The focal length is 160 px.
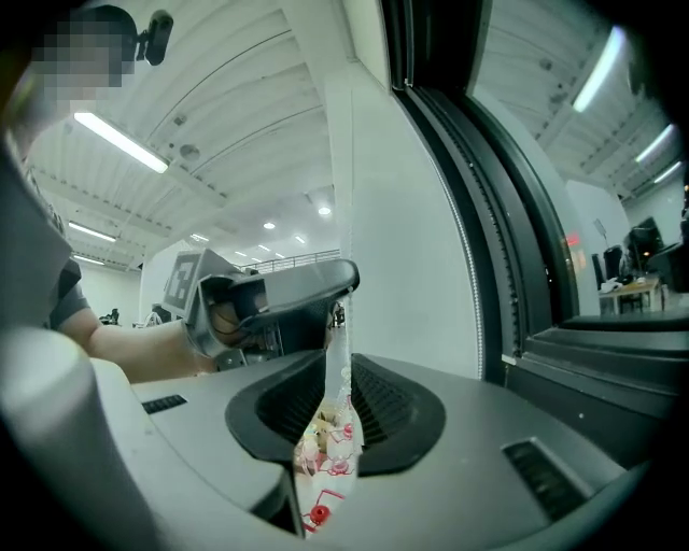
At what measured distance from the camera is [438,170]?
11.26 inches

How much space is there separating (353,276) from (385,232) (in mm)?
205

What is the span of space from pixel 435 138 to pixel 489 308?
1.280 feet

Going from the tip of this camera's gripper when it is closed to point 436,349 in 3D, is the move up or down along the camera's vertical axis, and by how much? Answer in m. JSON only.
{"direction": "down", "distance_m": 0.077}

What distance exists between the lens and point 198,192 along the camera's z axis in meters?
1.57

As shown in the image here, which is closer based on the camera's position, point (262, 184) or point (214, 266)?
point (214, 266)

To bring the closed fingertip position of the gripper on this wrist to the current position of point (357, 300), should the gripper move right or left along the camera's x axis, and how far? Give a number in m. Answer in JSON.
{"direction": "right", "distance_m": 0.040}

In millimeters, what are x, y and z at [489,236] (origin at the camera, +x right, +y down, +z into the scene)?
(255, -65, 215)

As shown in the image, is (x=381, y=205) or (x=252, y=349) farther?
(x=381, y=205)

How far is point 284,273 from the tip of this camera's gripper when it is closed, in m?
0.07

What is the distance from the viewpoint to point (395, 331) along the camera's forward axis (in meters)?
0.27

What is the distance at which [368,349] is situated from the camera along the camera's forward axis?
27.5 cm

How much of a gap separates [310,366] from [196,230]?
3.42m

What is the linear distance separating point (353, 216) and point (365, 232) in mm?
46

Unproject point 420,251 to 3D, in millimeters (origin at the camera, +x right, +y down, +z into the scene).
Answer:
(150, -43, 282)

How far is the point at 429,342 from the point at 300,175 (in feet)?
6.80

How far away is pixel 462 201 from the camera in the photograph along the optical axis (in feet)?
0.83

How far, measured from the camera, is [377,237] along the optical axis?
1.010 feet

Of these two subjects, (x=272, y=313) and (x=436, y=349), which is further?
(x=436, y=349)

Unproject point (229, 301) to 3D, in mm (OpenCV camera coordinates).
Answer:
(-96, 24, 125)

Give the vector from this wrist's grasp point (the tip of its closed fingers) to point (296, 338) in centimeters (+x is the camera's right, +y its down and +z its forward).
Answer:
(-3.5, 0.9, 4.2)

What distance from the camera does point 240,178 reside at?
1.68m

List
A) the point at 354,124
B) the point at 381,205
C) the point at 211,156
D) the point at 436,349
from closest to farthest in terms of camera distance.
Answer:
the point at 436,349
the point at 381,205
the point at 354,124
the point at 211,156

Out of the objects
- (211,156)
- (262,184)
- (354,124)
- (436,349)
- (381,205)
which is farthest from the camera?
(262,184)

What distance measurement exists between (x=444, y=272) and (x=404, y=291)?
81mm

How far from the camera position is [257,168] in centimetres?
160.5

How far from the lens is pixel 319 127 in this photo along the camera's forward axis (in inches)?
48.41
